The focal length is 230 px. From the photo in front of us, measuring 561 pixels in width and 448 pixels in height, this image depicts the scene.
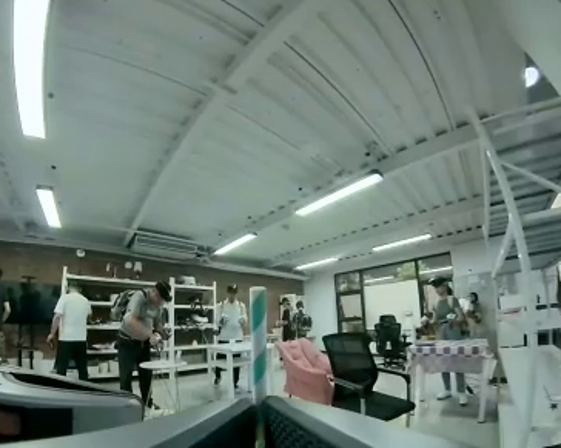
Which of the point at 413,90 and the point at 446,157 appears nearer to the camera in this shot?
the point at 413,90

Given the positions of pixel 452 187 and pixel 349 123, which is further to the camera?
pixel 452 187

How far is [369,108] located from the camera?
6.742 feet

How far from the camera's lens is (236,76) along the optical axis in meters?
1.533

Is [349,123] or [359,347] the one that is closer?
[359,347]

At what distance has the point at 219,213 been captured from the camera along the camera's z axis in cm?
383.1

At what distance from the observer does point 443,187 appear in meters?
3.142

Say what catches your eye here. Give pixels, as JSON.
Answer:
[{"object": "straw", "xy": [259, 341]}]

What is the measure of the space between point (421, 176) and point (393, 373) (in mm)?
2503

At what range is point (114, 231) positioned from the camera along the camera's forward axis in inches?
151.04

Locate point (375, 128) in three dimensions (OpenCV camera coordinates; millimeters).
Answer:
(930, -970, 2277)

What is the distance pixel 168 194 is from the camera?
10.302ft

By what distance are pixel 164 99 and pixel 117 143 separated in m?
0.789

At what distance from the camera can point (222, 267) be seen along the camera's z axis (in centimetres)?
510.8

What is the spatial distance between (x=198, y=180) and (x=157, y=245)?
6.217 feet

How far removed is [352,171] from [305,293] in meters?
3.428

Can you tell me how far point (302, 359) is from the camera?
2.365 meters

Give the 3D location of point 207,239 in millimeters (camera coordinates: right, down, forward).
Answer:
(-1538, 290, 4788)
